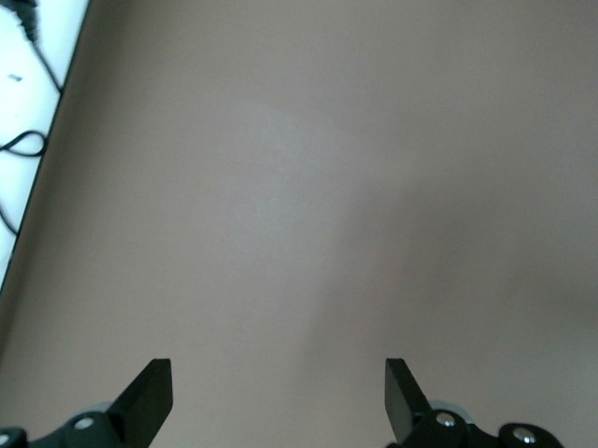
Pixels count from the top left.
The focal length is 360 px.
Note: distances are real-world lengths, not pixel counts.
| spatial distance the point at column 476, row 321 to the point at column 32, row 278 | 644 mm |
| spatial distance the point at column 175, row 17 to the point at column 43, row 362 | 541 mm |
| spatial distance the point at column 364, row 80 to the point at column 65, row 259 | 498 mm |
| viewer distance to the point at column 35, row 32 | 460 mm |
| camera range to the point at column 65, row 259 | 528 mm |
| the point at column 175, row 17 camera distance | 499 mm |
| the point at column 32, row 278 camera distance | 532 mm |
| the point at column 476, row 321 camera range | 498 mm |
